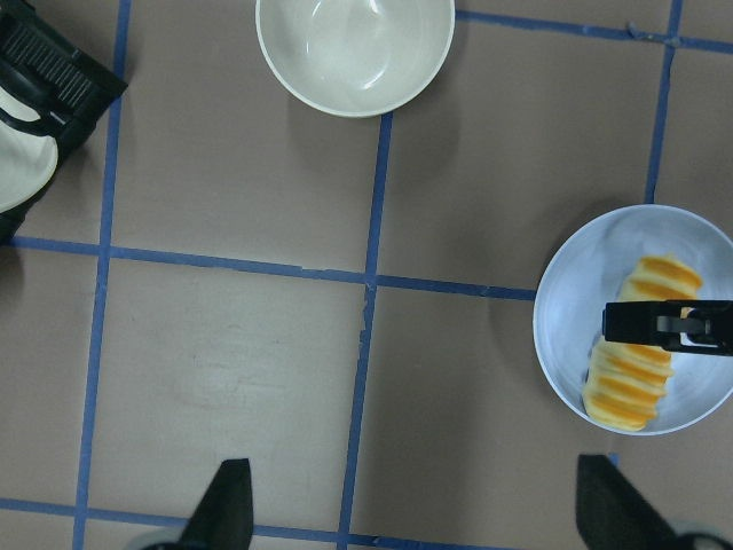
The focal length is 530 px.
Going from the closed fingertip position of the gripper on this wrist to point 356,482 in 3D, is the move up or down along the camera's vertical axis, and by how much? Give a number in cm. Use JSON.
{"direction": "down", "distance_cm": 13.2}

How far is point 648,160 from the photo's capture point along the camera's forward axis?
0.48 meters

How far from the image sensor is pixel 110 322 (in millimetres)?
478

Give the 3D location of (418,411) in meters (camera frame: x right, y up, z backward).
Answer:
(0.045, -0.123, -0.486)

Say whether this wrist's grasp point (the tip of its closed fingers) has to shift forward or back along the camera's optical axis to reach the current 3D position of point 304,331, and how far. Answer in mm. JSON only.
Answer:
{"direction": "forward", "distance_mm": 321}

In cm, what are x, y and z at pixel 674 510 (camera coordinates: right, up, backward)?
(28.5, -21.9, -49.6)

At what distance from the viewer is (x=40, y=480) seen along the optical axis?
1.588 ft

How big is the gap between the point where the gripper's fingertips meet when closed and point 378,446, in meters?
0.34

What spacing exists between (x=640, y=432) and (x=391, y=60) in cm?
39.0

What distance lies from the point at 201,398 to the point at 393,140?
0.953ft

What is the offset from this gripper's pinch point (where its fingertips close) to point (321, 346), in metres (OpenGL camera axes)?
(-0.056, -0.006, -0.322)

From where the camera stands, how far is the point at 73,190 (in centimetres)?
47.2

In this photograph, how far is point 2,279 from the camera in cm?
47.5

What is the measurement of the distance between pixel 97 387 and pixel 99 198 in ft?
0.56

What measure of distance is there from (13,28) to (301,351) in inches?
14.68

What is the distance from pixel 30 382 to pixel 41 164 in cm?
19.7

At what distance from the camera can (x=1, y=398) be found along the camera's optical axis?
18.90 inches

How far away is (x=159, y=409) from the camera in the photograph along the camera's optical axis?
483mm

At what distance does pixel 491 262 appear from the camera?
1.577 feet

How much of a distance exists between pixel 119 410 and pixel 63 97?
27.9 centimetres

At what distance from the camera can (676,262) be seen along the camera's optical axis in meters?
0.44

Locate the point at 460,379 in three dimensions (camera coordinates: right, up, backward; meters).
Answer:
(0.083, -0.094, -0.485)

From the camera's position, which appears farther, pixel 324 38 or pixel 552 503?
pixel 552 503
